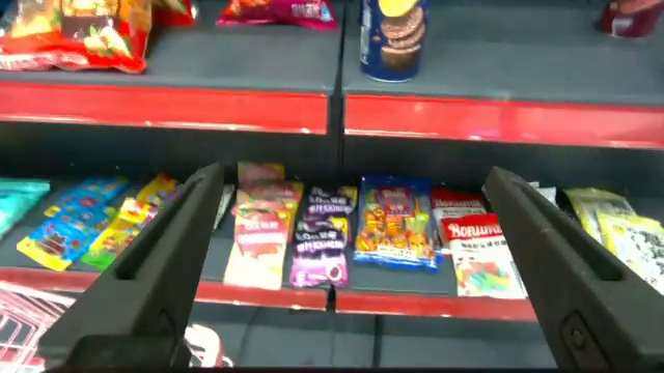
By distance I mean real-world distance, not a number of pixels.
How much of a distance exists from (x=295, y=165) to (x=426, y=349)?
0.65 meters

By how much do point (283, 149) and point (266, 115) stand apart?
0.43 metres

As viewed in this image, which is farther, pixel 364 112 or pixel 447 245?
pixel 447 245

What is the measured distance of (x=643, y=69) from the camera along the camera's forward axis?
14.75 inches

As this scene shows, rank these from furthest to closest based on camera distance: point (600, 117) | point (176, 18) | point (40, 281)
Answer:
point (40, 281)
point (176, 18)
point (600, 117)

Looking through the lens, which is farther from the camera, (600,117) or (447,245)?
(447,245)

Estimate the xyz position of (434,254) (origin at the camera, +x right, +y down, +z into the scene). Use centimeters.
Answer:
(19.4, 11.6, 65.7)

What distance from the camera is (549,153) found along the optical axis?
2.480 feet

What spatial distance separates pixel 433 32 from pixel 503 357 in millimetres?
922

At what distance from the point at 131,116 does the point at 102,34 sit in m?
0.09

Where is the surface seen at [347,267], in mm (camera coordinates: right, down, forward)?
(24, 143, 659)

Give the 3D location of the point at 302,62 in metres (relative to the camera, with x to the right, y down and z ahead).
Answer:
(-0.038, -0.153, 0.384)

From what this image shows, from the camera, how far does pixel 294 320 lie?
0.98 m

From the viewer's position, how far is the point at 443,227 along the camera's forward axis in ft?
2.28

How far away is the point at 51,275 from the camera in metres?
0.65

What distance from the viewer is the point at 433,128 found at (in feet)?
1.11

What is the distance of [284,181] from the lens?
0.81 metres

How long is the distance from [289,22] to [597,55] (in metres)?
0.39

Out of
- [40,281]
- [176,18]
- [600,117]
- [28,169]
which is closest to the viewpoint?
[600,117]

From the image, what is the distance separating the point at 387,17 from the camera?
0.31 meters

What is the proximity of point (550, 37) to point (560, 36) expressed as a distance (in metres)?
0.02

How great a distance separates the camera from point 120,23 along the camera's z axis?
35.7 centimetres

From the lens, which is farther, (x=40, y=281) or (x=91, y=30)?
(x=40, y=281)
